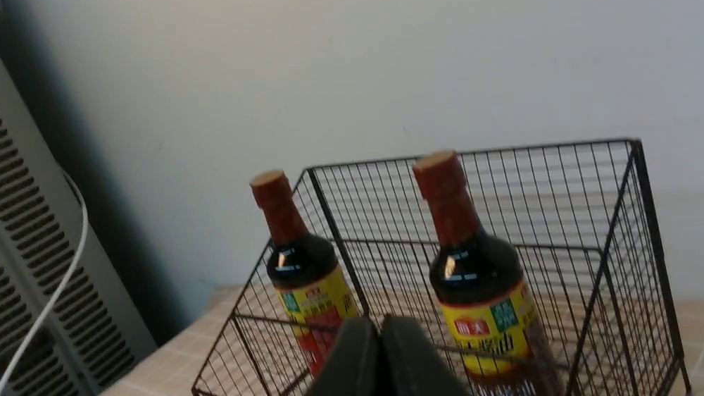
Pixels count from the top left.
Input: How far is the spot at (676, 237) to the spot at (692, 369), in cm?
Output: 13.1
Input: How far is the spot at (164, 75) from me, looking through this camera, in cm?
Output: 91.8
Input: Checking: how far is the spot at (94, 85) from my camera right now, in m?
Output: 1.025
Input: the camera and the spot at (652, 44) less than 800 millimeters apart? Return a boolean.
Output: true
